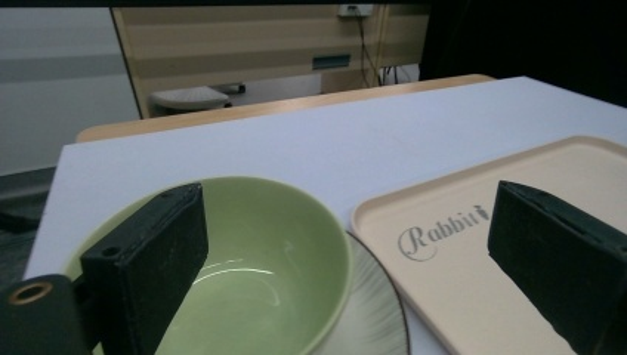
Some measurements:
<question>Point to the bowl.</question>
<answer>(253,259)</answer>
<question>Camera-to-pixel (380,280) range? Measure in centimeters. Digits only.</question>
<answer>18.8</answer>
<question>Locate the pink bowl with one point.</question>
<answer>not in frame</answer>
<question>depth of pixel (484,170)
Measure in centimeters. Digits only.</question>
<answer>33.6</answer>
